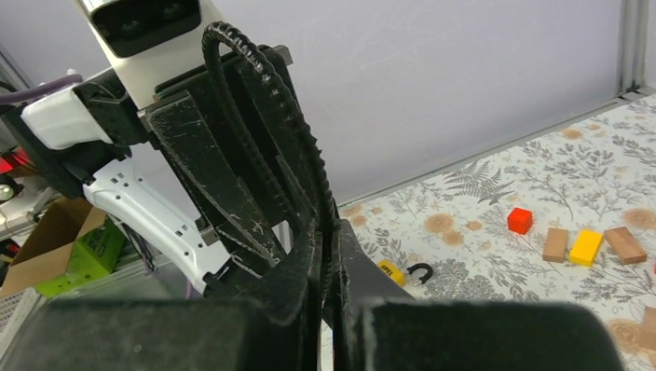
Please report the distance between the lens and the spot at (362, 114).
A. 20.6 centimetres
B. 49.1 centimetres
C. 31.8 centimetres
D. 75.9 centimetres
D.
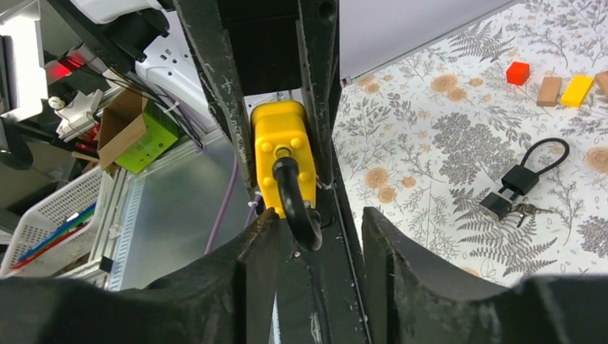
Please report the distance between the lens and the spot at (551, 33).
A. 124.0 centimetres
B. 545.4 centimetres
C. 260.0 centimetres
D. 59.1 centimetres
D.
